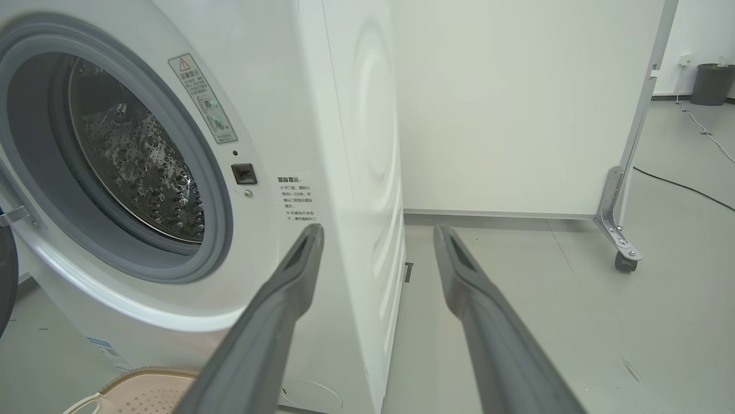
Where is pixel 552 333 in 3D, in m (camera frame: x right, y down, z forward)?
(0.434, 0.241, 0.628)

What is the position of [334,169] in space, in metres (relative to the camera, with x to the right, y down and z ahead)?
(-0.027, -0.054, 0.265)

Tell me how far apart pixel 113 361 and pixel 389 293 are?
636 mm

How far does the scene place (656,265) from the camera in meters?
0.75

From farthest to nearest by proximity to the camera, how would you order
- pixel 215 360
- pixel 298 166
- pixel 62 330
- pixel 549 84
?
pixel 62 330, pixel 549 84, pixel 298 166, pixel 215 360

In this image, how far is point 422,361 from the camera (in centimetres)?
61.2

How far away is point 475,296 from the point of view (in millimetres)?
80

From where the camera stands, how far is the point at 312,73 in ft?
0.71

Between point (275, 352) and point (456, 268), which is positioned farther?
point (456, 268)

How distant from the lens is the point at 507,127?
794 mm

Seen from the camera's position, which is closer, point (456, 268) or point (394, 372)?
point (456, 268)

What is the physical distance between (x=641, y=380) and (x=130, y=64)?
3.008 feet

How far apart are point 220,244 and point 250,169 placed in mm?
119

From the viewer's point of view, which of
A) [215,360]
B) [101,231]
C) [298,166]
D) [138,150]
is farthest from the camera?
[138,150]

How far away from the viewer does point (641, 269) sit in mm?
751

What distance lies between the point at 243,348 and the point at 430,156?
898mm

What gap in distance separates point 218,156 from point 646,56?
3.146ft

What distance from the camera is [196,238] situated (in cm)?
49.2

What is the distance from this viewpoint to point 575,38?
2.135 ft

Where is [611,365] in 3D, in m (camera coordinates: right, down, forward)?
(0.506, 0.282, 0.545)

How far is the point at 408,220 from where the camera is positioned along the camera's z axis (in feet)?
3.63

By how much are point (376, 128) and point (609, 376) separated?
0.65 metres

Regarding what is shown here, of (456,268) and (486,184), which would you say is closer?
(456,268)
